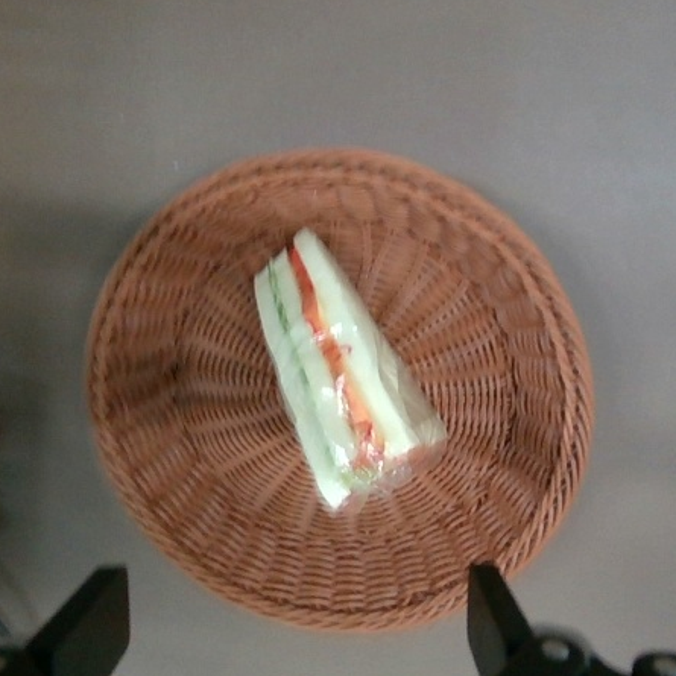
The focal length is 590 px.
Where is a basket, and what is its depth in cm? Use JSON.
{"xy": [198, 442], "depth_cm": 39.8}
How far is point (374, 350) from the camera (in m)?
0.284
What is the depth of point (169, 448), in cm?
38.4
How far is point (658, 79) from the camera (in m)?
0.331
